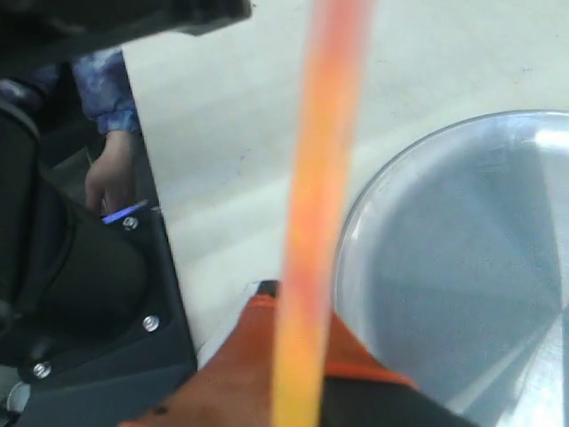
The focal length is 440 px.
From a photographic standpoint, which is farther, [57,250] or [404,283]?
[404,283]

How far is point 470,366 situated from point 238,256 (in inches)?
6.17

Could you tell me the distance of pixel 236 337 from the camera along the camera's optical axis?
0.087 metres

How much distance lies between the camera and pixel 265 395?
0.067 meters

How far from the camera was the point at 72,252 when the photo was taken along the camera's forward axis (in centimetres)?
20.7

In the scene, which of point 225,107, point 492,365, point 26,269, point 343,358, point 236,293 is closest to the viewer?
point 343,358

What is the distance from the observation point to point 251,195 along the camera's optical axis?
1.072 feet

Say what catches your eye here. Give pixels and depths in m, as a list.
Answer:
- shiny silver plate (356, 231): 0.283 m

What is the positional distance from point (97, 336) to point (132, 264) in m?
0.045

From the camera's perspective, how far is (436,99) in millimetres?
339

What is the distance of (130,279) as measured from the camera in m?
0.261

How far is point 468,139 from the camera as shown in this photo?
0.301m

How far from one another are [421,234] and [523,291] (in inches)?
2.56

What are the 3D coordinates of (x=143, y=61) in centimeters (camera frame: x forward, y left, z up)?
(41.9, 13.3, 12.7)

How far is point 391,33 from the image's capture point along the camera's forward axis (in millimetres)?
380

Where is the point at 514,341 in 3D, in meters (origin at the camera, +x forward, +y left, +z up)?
(0.250, -0.130, -0.082)

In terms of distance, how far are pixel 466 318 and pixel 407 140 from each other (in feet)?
0.437

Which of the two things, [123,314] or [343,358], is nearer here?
[343,358]
